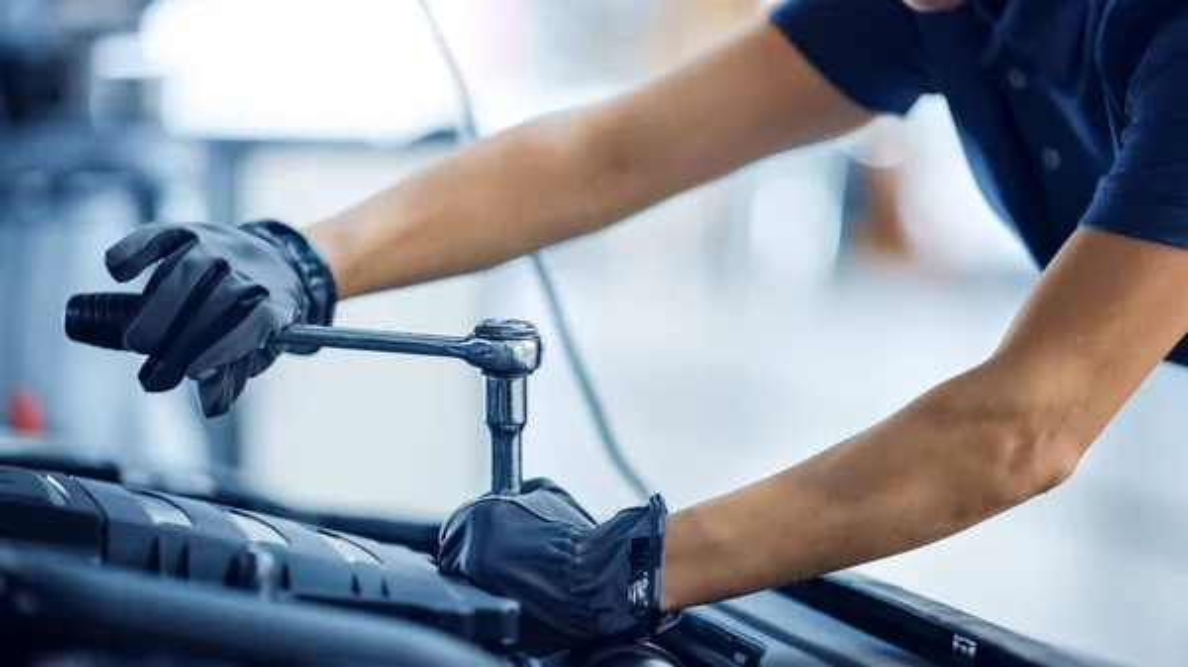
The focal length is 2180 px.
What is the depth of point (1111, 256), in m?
1.263
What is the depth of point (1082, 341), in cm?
124.8
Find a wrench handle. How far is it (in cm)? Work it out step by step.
Position in the image: (123, 309)
Edge pixels: (68, 317), (472, 353)
Size in the image = sqrt((472 - 68)^2 + (353 - 317)^2) = 406 px
Physical size: about 24.1 cm
Depth = focal length * physical size / size in the image = 2180 * 24.1 / 406 = 129.4 cm
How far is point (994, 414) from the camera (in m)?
1.247
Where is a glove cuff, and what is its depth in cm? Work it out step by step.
Position in the image: (648, 567)
Edge pixels: (648, 499), (650, 636)
Size in the image = sqrt((650 - 648)^2 + (636 - 499)^2) = 137 px
Physical size: about 7.6 cm
Depth = focal length * physical size / size in the image = 2180 * 7.6 / 137 = 120.9 cm
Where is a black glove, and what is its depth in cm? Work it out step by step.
Position in the image: (563, 565)
Edge pixels: (442, 527), (674, 616)
Size in the image = sqrt((674 - 442)^2 + (616 - 527)^2) = 248 px
Physical size: about 13.7 cm
Depth = focal length * physical size / size in the image = 2180 * 13.7 / 248 = 120.4 cm
